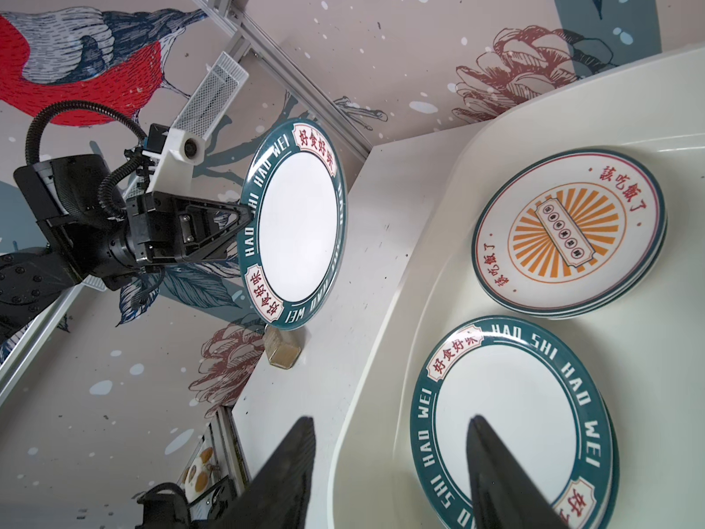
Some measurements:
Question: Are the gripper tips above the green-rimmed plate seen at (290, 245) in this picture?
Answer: No.

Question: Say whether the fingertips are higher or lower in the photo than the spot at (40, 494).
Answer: In the photo, the fingertips appear higher than the spot at (40, 494).

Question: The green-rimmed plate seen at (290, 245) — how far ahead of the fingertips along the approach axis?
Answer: 0.205 meters ahead.

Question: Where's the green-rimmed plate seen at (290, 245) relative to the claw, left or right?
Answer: Left, as far as I can tell.

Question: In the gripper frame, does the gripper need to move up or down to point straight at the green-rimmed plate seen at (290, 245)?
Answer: Go down.

